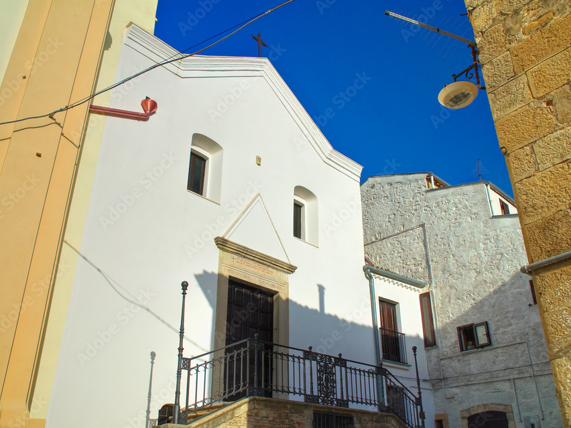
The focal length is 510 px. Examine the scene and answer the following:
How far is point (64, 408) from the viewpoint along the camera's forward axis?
6843 mm

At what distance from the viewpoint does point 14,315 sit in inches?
252

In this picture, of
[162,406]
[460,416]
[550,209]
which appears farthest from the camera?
[460,416]

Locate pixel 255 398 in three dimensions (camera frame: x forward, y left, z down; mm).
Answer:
(7507, 444, 2742)

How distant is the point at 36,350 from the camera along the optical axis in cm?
657

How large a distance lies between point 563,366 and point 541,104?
2.12 metres

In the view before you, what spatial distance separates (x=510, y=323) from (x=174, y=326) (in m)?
9.17

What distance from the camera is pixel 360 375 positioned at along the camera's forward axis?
10086 millimetres

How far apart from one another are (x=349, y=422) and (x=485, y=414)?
583cm

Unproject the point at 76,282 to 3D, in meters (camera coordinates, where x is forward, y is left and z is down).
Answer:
(7.57, 3.13, 1.02)

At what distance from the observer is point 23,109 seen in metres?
7.37

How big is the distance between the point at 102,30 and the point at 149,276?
4465mm

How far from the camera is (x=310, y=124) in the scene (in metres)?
13.7

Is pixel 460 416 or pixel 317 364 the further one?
pixel 460 416

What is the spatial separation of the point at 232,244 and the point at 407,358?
6414 millimetres

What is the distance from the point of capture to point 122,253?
8.36 m

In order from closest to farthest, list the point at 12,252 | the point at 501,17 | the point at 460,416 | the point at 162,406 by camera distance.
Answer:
the point at 501,17, the point at 12,252, the point at 162,406, the point at 460,416

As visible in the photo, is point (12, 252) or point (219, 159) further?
point (219, 159)

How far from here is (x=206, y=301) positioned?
927cm

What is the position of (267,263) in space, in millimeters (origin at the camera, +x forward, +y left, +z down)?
(10784, 394, 1059)

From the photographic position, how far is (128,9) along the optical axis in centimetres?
1096

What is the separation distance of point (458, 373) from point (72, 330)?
410 inches

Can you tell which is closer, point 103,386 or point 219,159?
point 103,386
